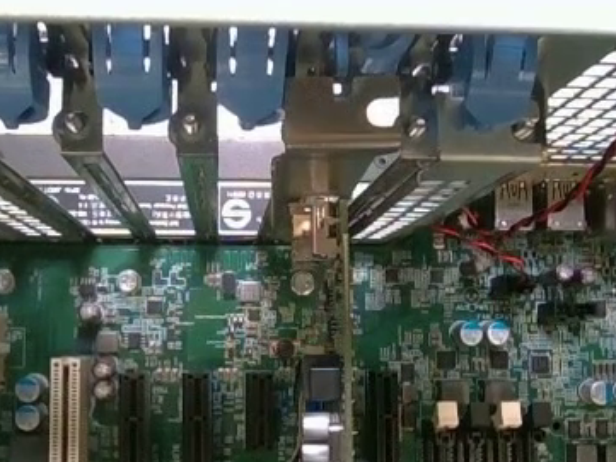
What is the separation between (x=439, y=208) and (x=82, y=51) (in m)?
0.093

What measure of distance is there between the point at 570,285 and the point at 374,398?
0.080m

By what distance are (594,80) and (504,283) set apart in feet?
0.320

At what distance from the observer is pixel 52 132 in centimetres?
12.1

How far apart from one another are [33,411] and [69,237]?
5.7cm

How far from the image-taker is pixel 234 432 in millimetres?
218

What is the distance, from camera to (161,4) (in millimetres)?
80

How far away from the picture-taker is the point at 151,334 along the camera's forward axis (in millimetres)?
219

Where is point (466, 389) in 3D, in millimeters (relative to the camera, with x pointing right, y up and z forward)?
(54, -54, 228)

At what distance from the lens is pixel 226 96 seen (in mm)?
112

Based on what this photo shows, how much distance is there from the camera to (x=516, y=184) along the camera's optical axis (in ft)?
0.742

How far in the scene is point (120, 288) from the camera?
0.722 feet

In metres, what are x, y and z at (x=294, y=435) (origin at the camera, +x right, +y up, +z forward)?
(-0.005, -0.068, 0.220)

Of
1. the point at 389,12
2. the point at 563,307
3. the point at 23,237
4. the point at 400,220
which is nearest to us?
the point at 389,12

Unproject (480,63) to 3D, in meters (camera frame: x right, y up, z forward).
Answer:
(0.028, 0.027, 0.113)

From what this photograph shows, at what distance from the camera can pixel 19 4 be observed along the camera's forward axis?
0.078 metres

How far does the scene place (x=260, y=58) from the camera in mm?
108

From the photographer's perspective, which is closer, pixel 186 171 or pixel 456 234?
pixel 186 171

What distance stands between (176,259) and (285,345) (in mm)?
47

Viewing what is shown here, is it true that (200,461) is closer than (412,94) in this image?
No

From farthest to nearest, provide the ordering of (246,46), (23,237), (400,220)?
1. (23,237)
2. (400,220)
3. (246,46)

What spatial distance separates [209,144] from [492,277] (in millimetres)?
145

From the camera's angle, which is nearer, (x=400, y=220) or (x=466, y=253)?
(x=400, y=220)
